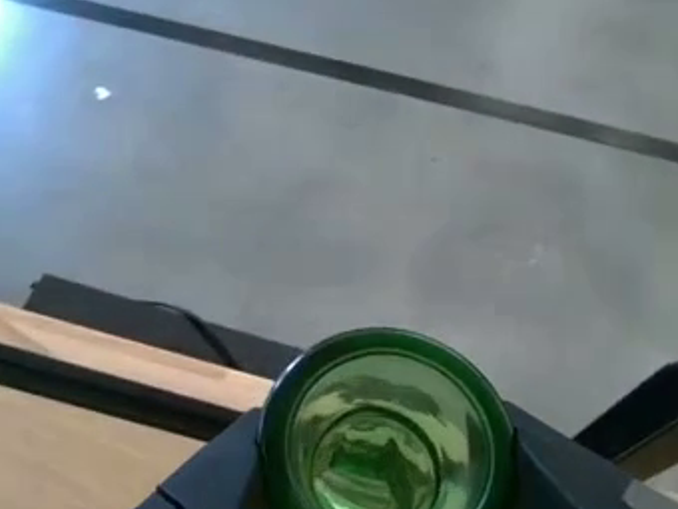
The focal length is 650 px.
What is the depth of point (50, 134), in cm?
151.0
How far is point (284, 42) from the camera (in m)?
1.749
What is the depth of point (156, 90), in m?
1.613
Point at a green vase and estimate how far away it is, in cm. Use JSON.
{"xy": [385, 430], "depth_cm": 9.7}
